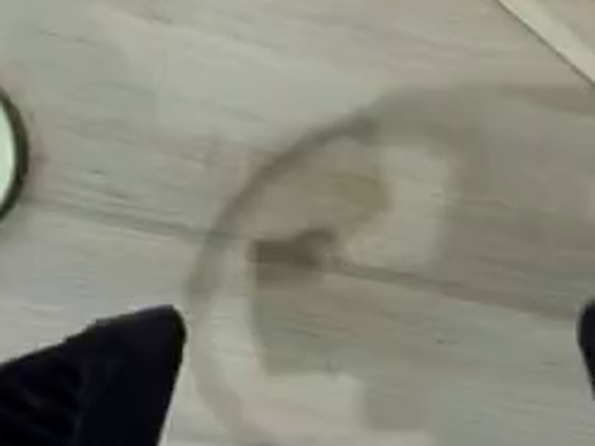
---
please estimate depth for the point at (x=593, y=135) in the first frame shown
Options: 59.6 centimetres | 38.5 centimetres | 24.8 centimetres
38.5 centimetres
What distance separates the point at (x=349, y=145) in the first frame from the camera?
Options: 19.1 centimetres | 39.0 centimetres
39.0 centimetres
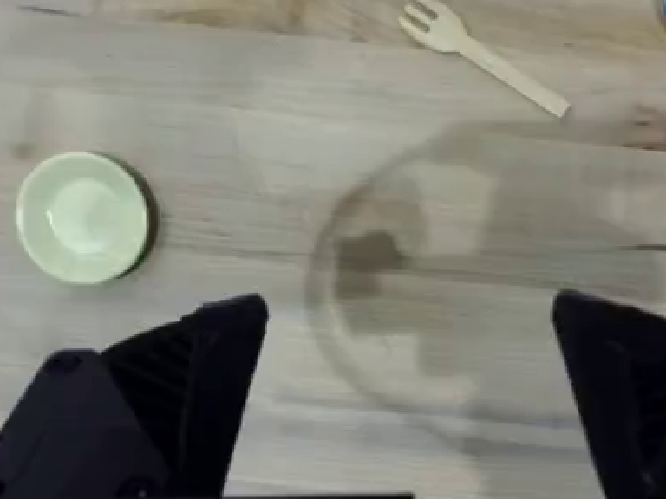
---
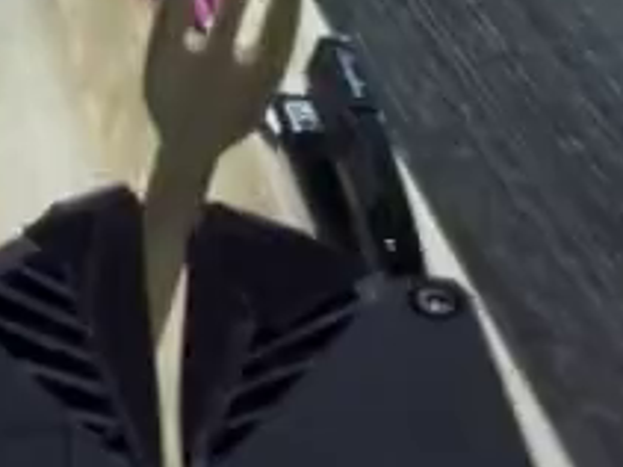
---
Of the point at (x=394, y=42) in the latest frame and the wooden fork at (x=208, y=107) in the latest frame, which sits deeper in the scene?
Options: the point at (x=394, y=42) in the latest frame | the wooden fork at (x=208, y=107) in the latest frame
the point at (x=394, y=42) in the latest frame
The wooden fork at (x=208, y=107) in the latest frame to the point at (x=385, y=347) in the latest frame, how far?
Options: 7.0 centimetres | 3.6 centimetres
7.0 centimetres
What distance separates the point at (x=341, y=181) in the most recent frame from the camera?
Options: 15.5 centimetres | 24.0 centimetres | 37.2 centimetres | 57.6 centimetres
57.6 centimetres
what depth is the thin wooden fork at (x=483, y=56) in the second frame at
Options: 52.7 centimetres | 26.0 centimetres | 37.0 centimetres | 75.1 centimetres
37.0 centimetres
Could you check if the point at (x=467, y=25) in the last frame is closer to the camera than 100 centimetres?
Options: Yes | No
No
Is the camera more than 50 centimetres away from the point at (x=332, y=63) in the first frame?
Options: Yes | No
No
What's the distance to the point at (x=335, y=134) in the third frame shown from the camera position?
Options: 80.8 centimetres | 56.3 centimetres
56.3 centimetres
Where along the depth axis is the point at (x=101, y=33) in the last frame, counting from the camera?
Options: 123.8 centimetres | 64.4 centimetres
64.4 centimetres
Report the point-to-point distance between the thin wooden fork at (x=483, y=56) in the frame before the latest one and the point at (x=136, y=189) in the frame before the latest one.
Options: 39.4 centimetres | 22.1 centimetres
22.1 centimetres
